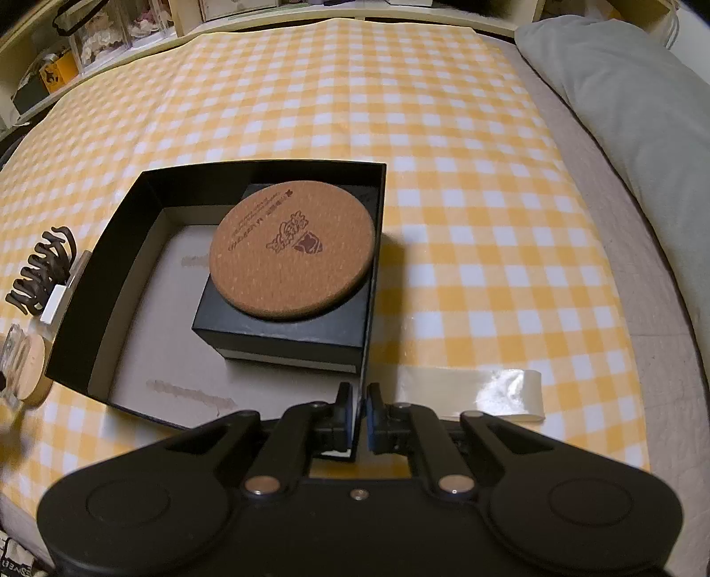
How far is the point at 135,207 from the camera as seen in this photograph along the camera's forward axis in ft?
0.669

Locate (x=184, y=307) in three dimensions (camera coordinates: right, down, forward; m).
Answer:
(-0.132, 0.000, 0.219)

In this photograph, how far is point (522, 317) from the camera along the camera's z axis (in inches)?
8.68

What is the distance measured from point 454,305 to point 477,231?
2.83 inches

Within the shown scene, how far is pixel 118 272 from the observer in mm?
196

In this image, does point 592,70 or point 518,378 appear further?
point 592,70

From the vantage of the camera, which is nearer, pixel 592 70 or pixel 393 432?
pixel 393 432

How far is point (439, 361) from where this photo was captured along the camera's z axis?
0.679 ft

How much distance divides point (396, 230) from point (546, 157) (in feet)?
0.694

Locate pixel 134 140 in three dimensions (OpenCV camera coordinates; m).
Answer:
(-0.297, -0.217, 0.311)

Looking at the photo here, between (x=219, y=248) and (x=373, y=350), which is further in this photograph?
(x=373, y=350)

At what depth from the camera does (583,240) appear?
251 mm

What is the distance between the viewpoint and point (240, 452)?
6.7cm

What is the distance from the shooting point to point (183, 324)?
0.214m

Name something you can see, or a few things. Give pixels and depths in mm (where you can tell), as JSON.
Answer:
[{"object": "round cork coaster", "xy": [292, 250], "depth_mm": 175}, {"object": "smaller black box", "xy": [284, 331], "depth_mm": 162}, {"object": "open black box", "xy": [106, 270], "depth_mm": 183}, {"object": "grey pillow", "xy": [621, 116]}, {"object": "yellow checked cloth", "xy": [399, 102], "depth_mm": 321}]

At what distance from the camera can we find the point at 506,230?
0.253 meters

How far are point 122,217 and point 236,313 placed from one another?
135 mm

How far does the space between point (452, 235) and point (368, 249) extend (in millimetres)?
104
